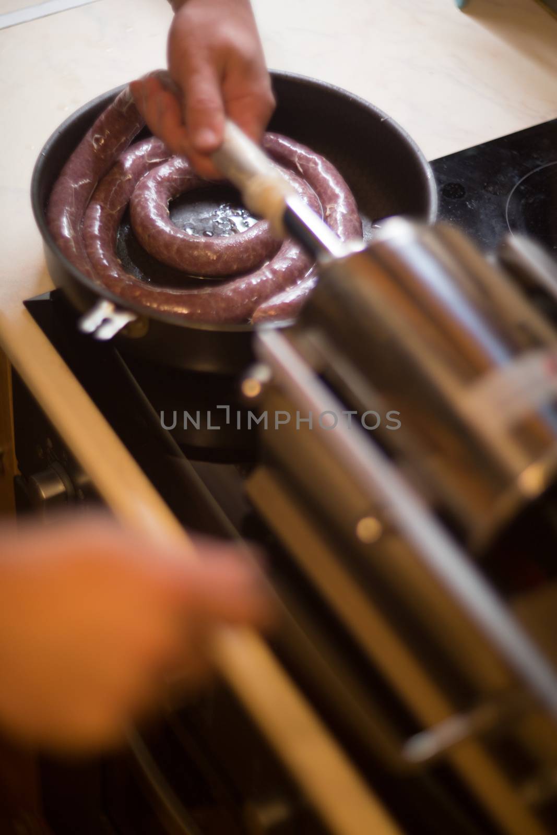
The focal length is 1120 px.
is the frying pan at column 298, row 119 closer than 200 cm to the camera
yes
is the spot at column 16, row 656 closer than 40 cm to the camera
no
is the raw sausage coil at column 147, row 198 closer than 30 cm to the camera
no
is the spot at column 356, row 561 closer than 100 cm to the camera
yes
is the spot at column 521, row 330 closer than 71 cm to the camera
yes
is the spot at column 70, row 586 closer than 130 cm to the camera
yes
